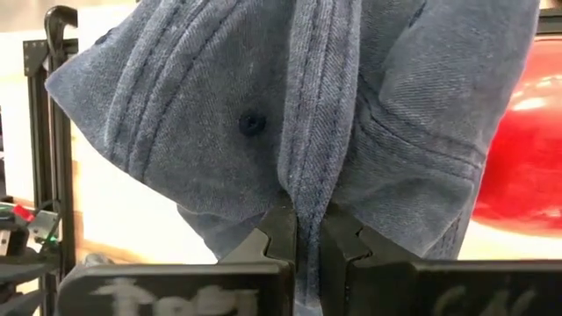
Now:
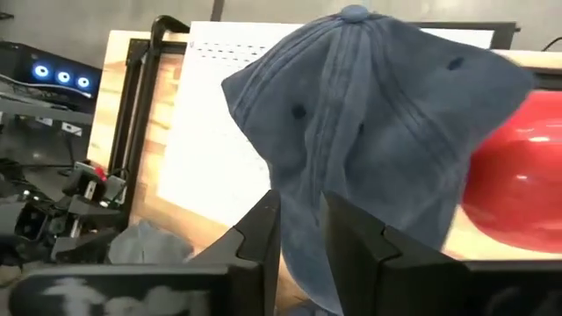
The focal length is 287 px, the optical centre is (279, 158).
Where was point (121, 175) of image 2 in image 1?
[53, 208]
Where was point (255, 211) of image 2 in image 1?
on the gripper
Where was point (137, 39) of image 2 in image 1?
[31, 40]
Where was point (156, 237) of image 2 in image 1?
hidden
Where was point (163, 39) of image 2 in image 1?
[64, 36]
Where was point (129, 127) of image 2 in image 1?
[49, 148]
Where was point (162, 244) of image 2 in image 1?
hidden
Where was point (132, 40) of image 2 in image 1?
[25, 43]
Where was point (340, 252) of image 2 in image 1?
on the gripper
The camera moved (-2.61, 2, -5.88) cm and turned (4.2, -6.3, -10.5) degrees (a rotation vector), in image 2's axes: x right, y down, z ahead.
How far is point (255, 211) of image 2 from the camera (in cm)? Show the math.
In image 1: it moves with the camera, so can't triangulate
Estimated depth ≈ 8.4 cm
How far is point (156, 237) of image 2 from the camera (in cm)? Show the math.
In image 1: hidden, so can't triangulate
Estimated depth ≈ 52.3 cm
